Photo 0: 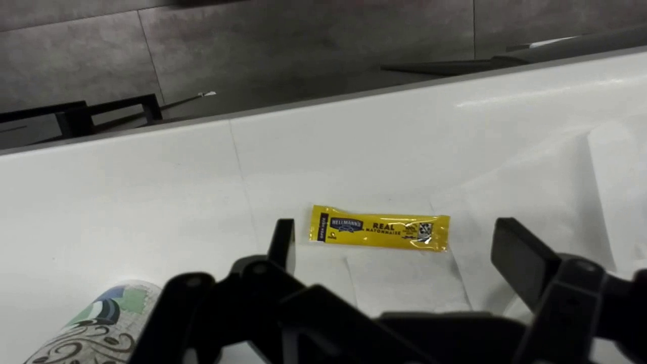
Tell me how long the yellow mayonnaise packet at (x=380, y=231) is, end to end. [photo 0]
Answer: About 11.1 cm
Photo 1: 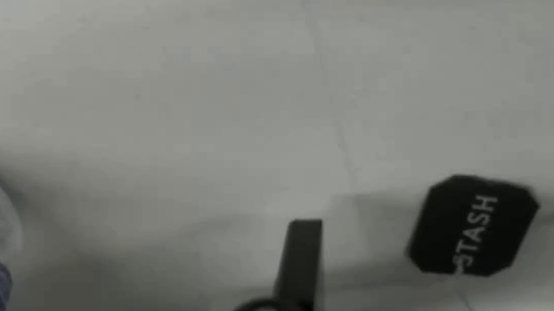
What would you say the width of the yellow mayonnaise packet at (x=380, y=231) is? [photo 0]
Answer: About 2.6 cm
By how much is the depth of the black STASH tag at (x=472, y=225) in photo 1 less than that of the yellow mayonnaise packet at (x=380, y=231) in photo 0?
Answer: 9.6 cm
